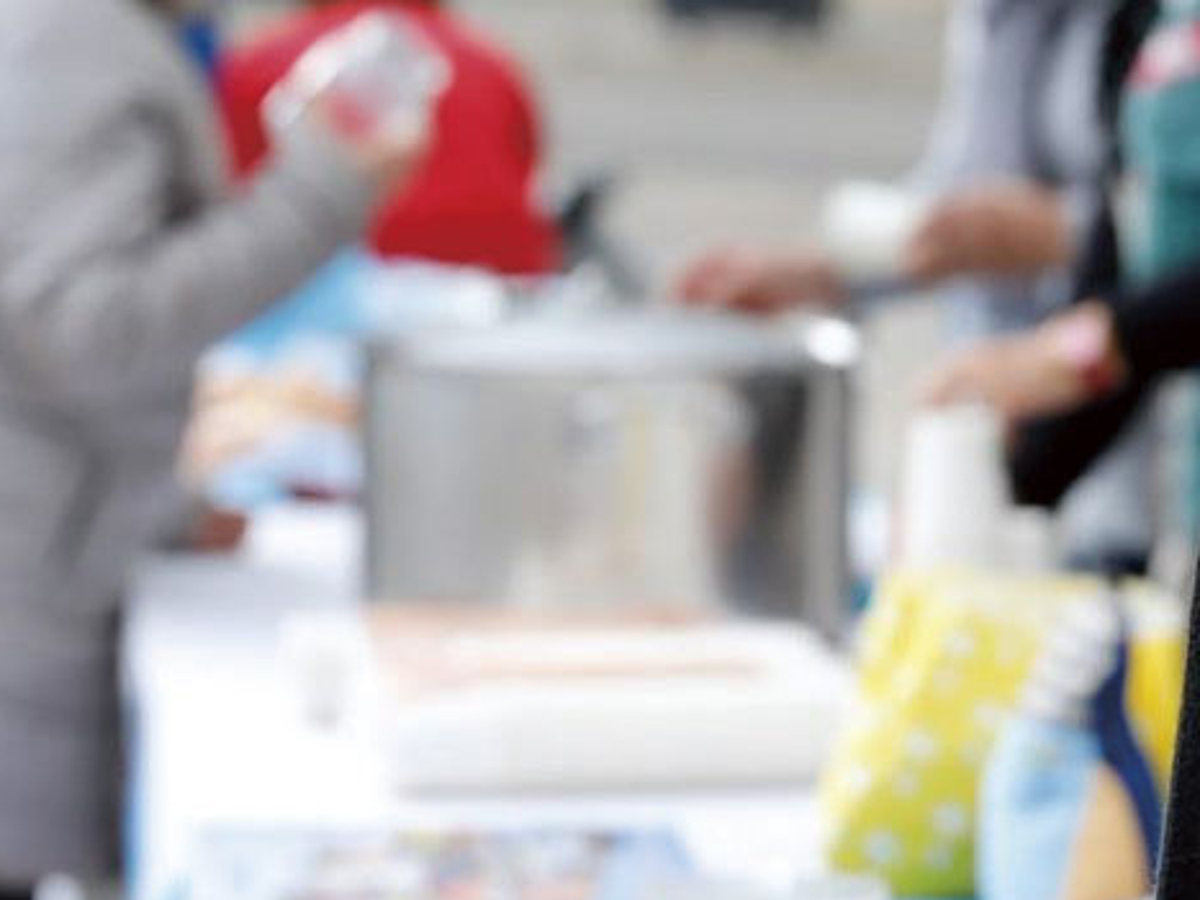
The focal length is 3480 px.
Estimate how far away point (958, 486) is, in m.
2.754
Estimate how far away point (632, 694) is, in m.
2.549
